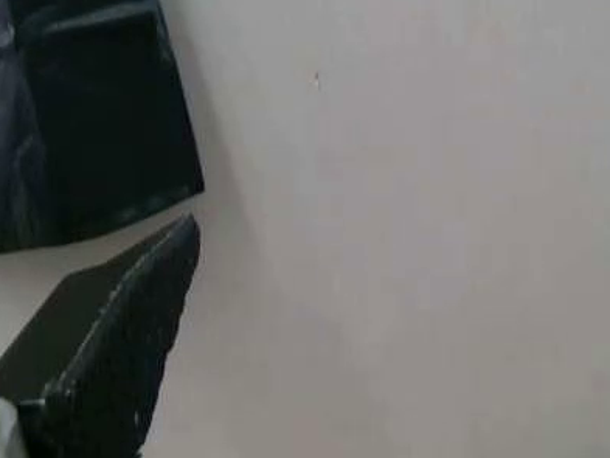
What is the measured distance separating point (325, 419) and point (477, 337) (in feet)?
0.580

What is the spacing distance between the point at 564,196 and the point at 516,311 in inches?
3.66

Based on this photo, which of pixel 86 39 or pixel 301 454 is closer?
pixel 86 39

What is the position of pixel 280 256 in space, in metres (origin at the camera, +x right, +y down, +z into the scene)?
(-0.022, 0.019, 0.472)

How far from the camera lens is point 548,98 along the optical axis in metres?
0.374

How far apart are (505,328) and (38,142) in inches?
15.90

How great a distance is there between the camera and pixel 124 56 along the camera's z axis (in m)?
0.389

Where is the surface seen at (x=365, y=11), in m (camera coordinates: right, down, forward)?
(0.046, -0.124, 0.377)

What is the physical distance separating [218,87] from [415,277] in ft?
0.691

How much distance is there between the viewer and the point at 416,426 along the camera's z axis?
51.9 centimetres

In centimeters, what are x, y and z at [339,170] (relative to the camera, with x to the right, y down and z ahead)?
(3.0, -3.8, 42.7)

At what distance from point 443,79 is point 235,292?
0.813ft

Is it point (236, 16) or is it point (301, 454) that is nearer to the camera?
point (236, 16)

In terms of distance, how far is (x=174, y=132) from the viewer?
0.408 meters

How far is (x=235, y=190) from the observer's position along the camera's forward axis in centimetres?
45.6

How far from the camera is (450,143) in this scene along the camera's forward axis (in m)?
0.401

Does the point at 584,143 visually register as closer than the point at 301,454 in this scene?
Yes

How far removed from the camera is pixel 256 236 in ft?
1.540

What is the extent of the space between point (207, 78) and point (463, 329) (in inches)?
11.19

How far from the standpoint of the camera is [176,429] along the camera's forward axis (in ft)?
1.894

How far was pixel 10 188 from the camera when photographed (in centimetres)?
41.7
